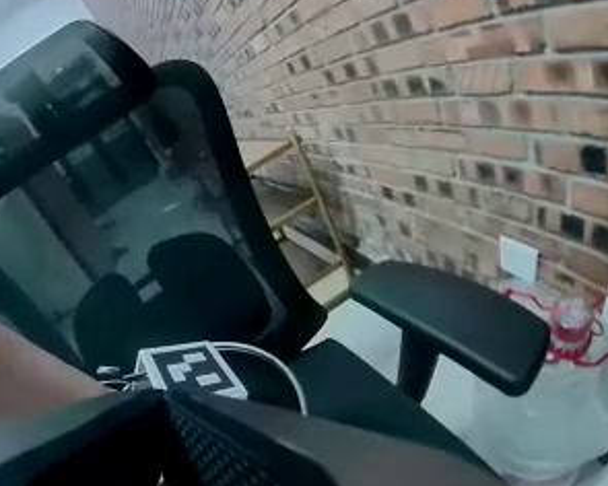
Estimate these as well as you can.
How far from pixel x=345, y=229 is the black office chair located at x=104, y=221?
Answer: 103.6 centimetres or so.
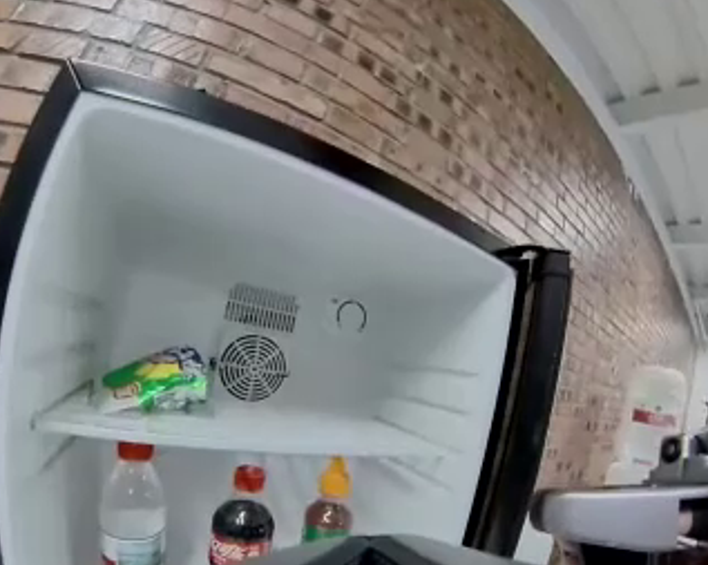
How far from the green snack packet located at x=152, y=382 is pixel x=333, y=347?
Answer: 24.1 centimetres or so.
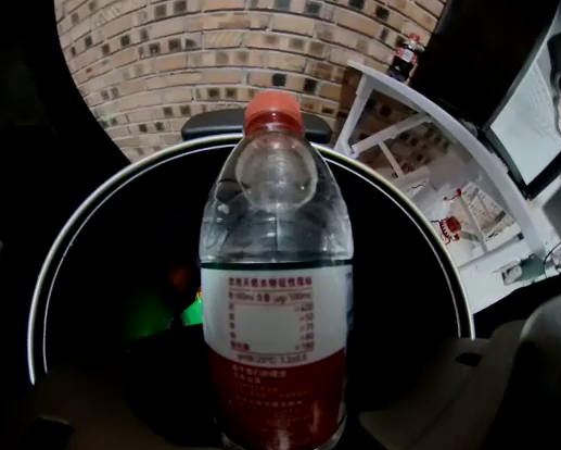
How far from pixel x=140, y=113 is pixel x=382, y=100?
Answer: 89.7 centimetres or so.
